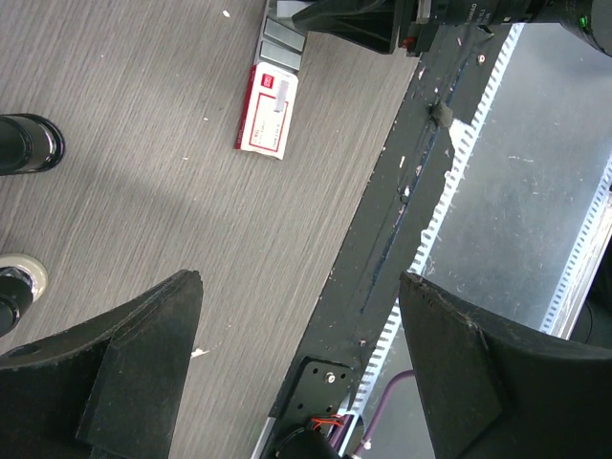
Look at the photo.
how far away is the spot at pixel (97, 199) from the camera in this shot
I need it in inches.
10.4
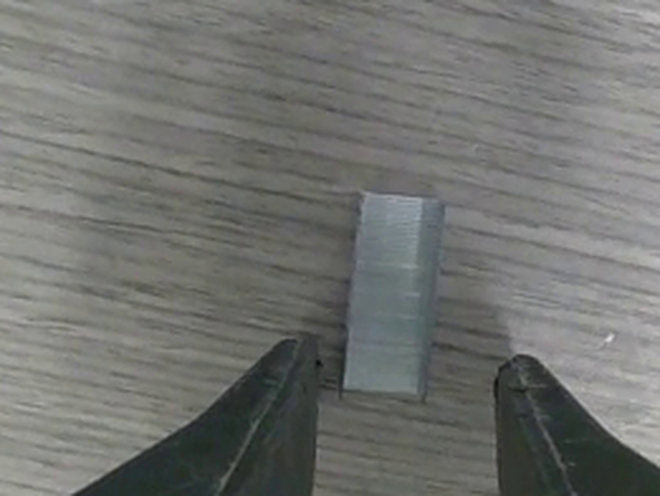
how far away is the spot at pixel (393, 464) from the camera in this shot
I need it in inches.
6.1
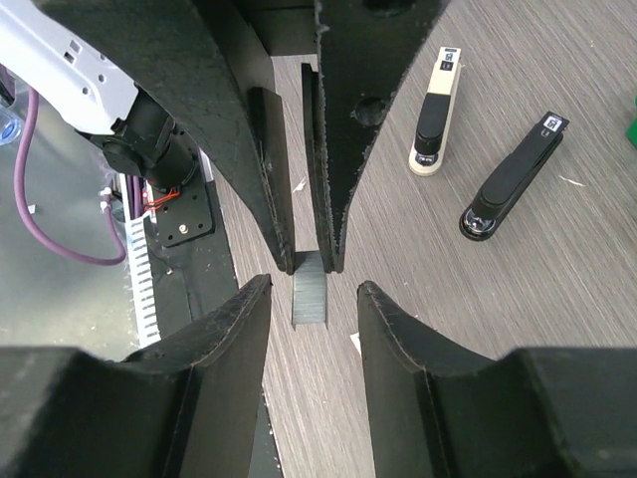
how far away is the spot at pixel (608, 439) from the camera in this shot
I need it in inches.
1.2
